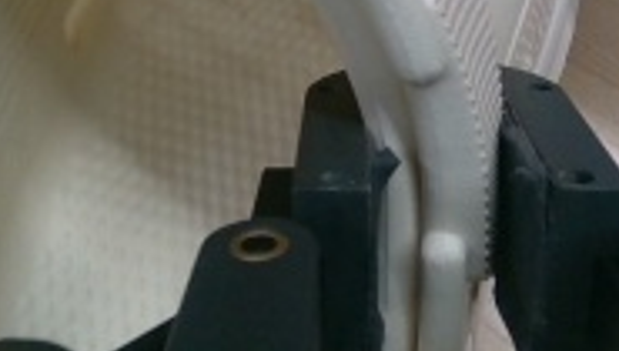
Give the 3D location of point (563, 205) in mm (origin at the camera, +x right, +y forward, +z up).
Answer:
(25, 71, -3)

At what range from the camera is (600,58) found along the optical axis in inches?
6.94

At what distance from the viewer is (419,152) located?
0.260 feet

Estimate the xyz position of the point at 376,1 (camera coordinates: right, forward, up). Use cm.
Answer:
(0.7, 6.9, 1.7)

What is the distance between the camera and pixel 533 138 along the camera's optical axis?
0.260 feet

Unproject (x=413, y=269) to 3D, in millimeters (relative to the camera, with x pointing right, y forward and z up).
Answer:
(12, 84, -10)

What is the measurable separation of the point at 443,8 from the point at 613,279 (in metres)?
0.031

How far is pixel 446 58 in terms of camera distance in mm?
73

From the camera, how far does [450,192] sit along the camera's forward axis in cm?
7.9

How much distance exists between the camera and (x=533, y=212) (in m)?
0.074

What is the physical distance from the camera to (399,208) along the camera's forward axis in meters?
0.082

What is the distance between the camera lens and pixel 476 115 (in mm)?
77

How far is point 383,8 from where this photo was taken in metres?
0.070

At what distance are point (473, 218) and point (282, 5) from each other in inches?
4.10

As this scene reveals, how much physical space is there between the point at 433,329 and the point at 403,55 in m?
0.033
